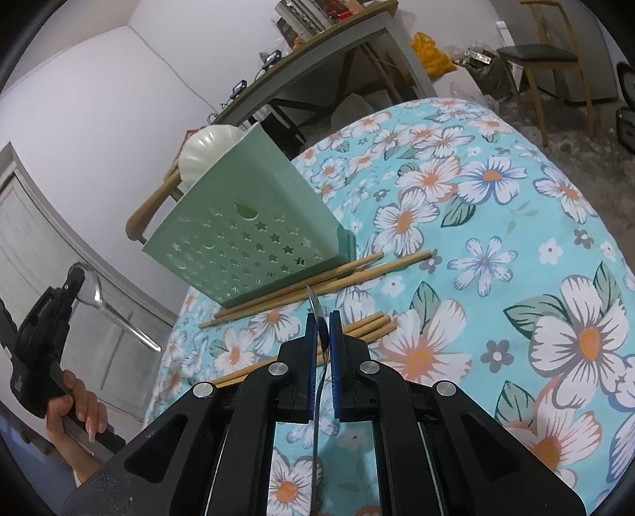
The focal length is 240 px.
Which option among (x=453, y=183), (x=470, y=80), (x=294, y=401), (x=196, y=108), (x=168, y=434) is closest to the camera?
(x=168, y=434)

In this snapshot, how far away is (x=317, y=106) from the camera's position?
1386 mm

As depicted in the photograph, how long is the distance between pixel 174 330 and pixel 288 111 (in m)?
1.80

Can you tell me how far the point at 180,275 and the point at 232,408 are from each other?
229 mm

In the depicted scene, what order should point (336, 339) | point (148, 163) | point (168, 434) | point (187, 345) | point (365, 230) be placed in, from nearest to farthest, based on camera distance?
point (168, 434)
point (336, 339)
point (365, 230)
point (187, 345)
point (148, 163)

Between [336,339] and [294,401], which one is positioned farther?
[336,339]

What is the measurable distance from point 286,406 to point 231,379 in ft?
0.57

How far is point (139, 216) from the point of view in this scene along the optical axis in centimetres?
53.4

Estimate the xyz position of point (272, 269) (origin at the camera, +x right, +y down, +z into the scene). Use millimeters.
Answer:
(-49, 7, 223)

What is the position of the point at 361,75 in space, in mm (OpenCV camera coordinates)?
(226, -1147, 1171)

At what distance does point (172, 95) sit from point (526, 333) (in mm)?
2563

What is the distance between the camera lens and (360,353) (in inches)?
3.51

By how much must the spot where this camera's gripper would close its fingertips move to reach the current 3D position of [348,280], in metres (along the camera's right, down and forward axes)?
(0.018, -0.022, 0.067)

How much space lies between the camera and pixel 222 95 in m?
1.71

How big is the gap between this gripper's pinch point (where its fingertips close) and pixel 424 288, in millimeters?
73

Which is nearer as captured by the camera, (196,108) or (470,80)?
(470,80)

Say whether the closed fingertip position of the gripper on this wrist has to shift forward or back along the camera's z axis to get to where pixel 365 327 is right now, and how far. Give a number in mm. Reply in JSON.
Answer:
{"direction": "forward", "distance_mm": 32}

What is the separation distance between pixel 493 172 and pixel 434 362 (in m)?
0.16

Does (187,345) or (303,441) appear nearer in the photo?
(303,441)

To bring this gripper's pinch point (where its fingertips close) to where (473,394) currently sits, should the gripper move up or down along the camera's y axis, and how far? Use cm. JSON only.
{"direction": "down", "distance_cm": 3.3}

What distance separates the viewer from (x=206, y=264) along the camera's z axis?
0.736 feet

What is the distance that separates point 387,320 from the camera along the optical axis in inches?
6.19

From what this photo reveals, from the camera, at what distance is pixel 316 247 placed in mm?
200

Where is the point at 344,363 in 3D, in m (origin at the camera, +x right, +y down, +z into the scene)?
(0.007, 0.037, 0.082)

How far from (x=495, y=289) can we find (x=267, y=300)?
8.18 inches

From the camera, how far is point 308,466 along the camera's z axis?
0.376 ft

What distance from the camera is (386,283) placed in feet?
0.58
